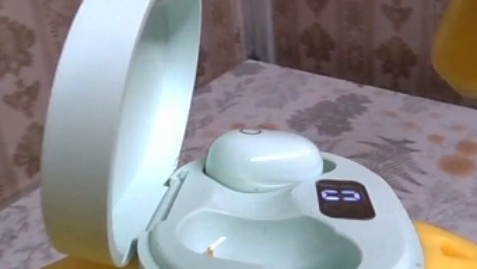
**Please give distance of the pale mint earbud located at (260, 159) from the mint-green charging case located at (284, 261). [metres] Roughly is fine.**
0.02

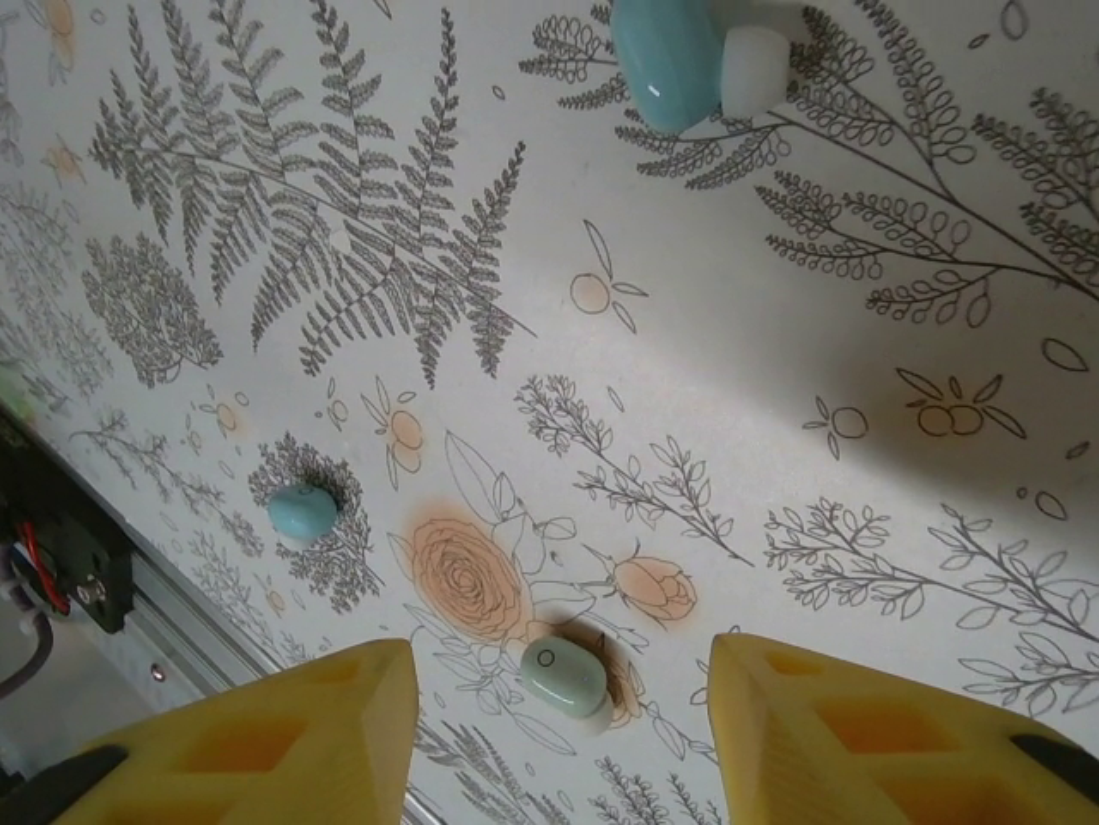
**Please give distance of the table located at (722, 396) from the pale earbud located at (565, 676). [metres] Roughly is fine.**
0.08

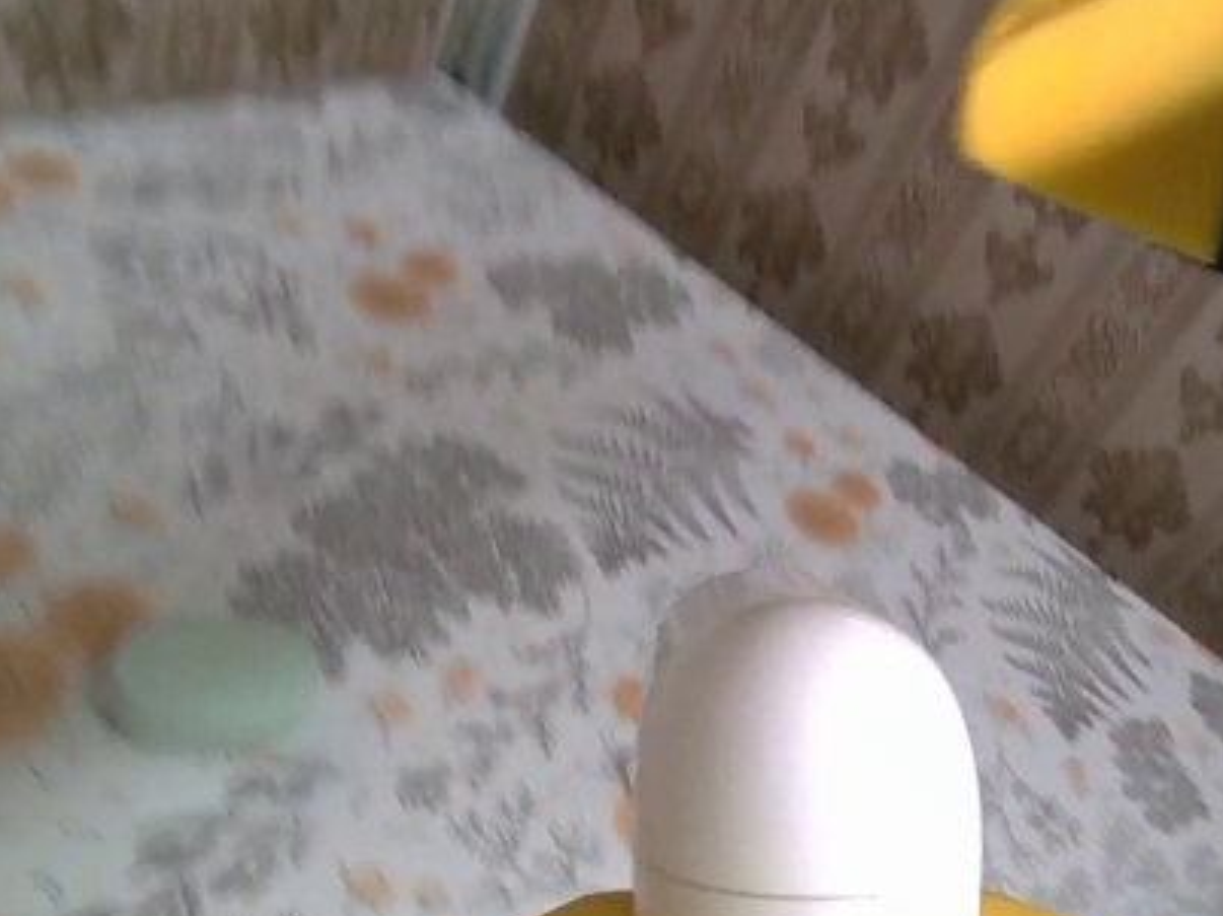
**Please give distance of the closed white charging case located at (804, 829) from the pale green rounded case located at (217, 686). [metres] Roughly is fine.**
0.34

